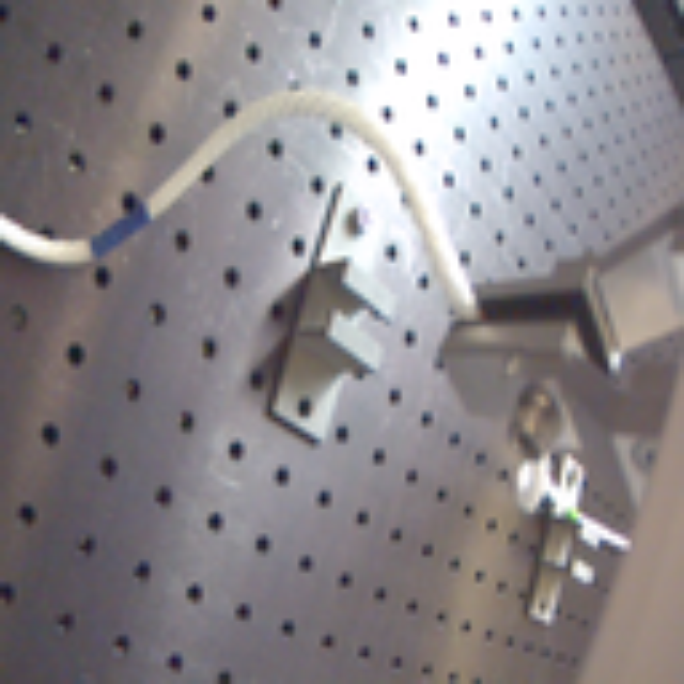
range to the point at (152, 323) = 212mm
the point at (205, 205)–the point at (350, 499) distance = 124mm
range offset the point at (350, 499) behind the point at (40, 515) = 84mm
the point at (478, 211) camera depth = 327mm
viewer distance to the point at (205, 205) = 225mm
